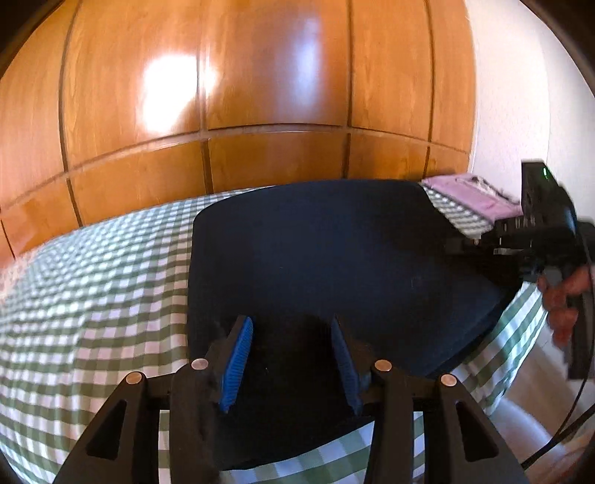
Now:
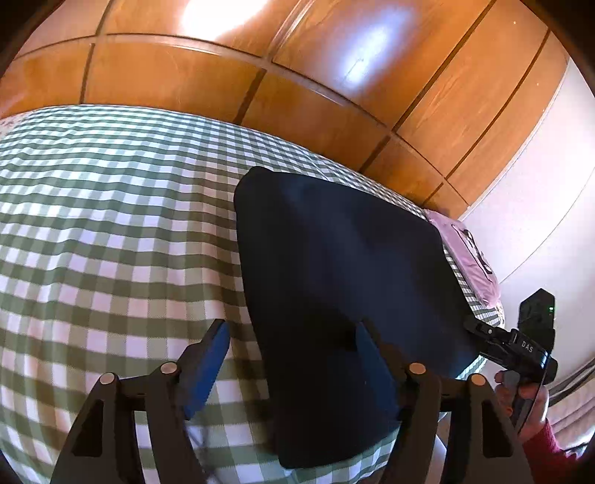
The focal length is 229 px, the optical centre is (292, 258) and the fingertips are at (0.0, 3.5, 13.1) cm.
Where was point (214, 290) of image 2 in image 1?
[179, 327]
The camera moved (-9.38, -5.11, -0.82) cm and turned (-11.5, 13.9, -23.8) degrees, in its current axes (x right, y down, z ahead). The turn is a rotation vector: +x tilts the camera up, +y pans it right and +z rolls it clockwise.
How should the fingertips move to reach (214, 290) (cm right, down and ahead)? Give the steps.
Match in image 1: (179, 327)
Lens distortion: too large to triangulate
Depth: about 16.7 cm
Right of the camera: about -5.9 cm
Down from the camera: about 2.4 cm
From the fingertips = (right, down, depth) - fingertips = (-5.9, 2.4, 16.7) - (0.0, 3.5, 13.1) = (-5.9, -1.1, 3.6) cm
Would closing now pinch that exact spot? no
